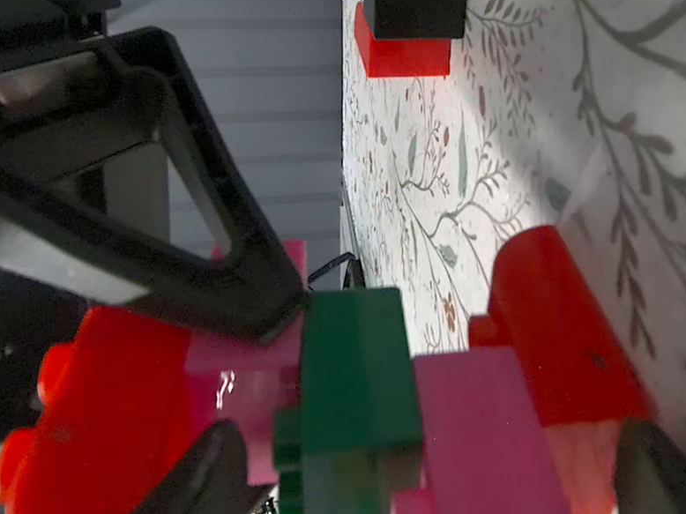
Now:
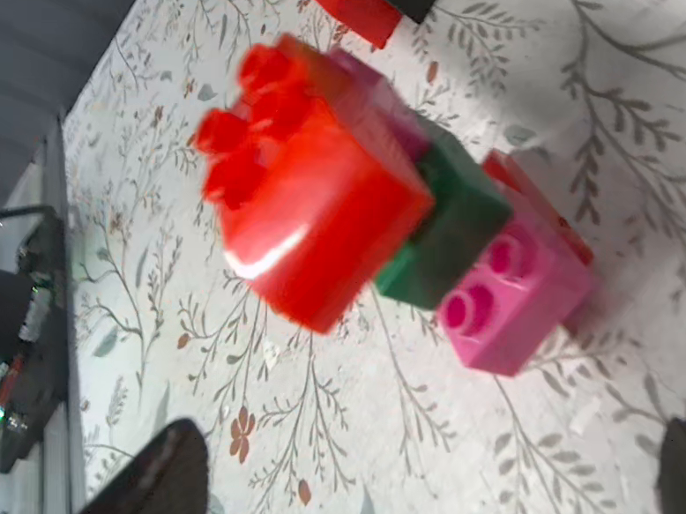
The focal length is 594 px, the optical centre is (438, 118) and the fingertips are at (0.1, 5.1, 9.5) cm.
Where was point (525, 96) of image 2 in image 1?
[552, 133]
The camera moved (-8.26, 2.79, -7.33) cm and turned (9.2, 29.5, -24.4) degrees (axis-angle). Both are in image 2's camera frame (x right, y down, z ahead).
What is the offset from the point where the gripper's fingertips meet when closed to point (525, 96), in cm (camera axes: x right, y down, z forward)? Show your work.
Match in image 1: (552, 133)
Lens distortion: small
Corrected for the turn = (552, 133) rotated by (-9.2, -29.5, 24.4) degrees = (206, 212)
Shift in x = 206 - 525 = -319 px
Pixels from centre = 206 - 438 = -232 px
Depth = (focal length * move right - pixels from centre * move ahead) / shift = (594 * (-8.26) - (-232) * (-7.33)) / (-319) = (-4906.44 - 1700.56) / (-319) = -6607 / (-319) = 20.7 cm
Right of the camera = (x - centre x) * depth / focal length = (525 - 438) * 20.7 / 594 = 3.0 cm
Down from the camera = (y - centre y) * depth / focal length = (96 - 118) * 20.7 / 594 = -0.8 cm
Offset = (right, down, depth) - fingertips = (3.0, -0.8, 20.7) - (0.1, 5.1, 9.5) = (2.9, -5.9, 11.2) cm
Between the fingers? no
